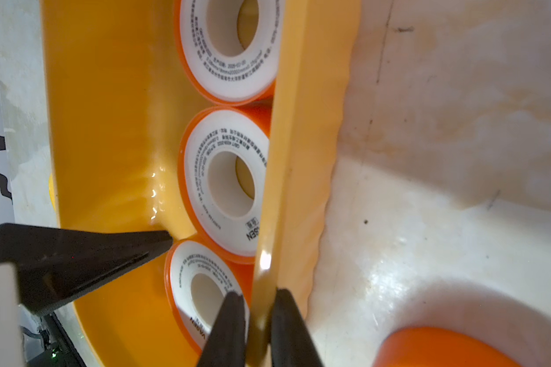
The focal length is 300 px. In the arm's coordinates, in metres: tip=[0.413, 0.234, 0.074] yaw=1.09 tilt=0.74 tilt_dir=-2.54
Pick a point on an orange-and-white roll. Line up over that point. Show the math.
Orange-and-white roll: pixel (221, 168)
Going straight down, the gripper lands at: (337, 240)
Offset right in the picture ≈ -0.057 m
Offset up in the picture ≈ 0.028 m
Picture right, in the arm's axes = (cos(yaw), sin(yaw)) = (cos(1.09), sin(1.09)) = (0.462, 0.887)
Picture up, in the arm's axes = (-sin(yaw), cos(yaw)) = (-0.887, 0.462)
Move = offset right · picture right + offset up · picture up = -0.057 · (0.462, 0.887) + 0.028 · (-0.887, 0.462) = (-0.051, -0.038) m
Goal = tip + move = (0.413, 0.234) + (-0.051, -0.038) = (0.362, 0.196) m
Length of the move = √((-0.051)² + (-0.038)²) = 0.064 m
Lined up already (within 0.02 m)? 0.064 ≥ 0.02, so no
